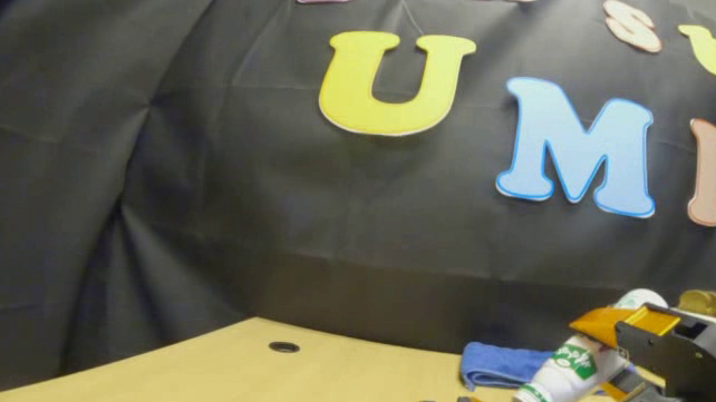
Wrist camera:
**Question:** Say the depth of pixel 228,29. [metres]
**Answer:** 0.910 m

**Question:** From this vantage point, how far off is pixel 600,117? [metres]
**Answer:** 0.671 m

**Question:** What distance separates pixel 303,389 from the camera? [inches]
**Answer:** 17.2 in

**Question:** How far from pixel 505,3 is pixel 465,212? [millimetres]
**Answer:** 708 mm

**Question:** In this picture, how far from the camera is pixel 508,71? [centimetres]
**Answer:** 74.9 cm

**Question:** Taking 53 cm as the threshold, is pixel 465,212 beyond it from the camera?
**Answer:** yes

